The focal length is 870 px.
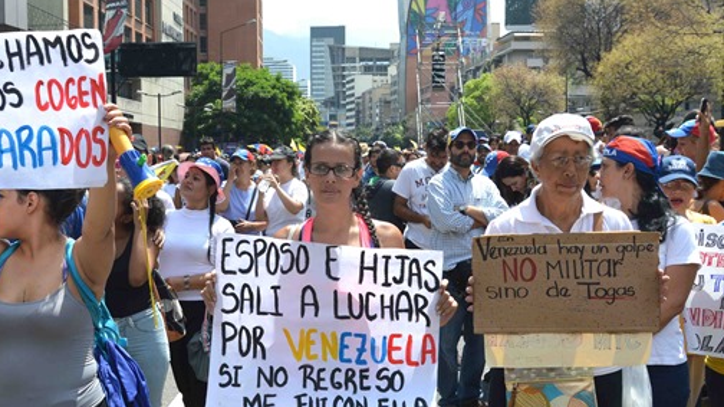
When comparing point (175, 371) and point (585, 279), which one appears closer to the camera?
point (585, 279)

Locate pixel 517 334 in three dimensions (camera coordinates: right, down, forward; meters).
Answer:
(0.61, 0.51, 3.42)

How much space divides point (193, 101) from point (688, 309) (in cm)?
7027

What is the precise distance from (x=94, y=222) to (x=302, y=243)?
833mm

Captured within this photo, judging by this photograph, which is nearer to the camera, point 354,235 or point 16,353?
point 16,353

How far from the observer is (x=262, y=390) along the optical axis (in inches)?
137

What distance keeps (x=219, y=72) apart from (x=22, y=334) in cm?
7242

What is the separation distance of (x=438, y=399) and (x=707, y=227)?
10.2 ft

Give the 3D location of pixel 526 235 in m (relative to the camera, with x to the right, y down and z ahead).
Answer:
(0.64, 0.12, 3.40)

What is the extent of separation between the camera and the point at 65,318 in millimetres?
3170

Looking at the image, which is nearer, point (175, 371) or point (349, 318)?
point (349, 318)

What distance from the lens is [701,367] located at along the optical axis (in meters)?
5.13

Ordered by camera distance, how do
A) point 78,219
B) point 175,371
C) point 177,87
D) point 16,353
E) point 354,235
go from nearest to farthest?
point 16,353
point 354,235
point 78,219
point 175,371
point 177,87

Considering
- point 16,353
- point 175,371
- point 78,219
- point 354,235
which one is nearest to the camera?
point 16,353

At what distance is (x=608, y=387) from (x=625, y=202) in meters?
1.12

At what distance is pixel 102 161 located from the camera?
3117mm

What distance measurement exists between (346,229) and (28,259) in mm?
1289

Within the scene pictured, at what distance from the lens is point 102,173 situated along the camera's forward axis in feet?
10.1

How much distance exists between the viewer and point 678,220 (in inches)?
163

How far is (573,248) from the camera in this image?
3.41m

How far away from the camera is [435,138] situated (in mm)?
8016

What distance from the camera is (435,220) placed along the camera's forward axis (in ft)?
23.1

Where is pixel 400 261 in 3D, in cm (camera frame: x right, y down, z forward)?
(15, 24, 356)
